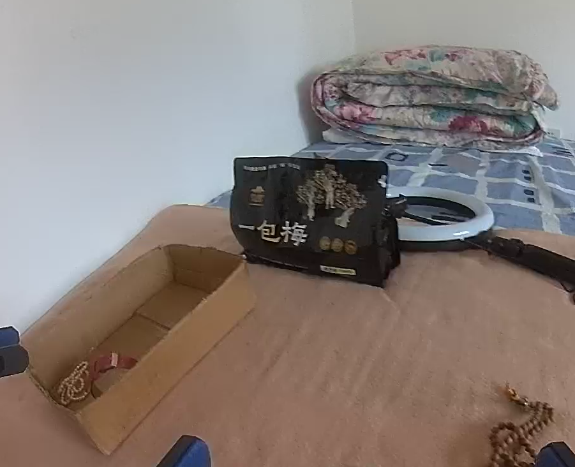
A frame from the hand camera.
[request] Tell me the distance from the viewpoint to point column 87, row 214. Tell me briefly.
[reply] Approximately 666 mm.
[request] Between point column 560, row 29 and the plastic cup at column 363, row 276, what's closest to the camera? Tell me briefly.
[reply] No plastic cup in view, so I can't say.
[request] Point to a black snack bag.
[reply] column 312, row 215
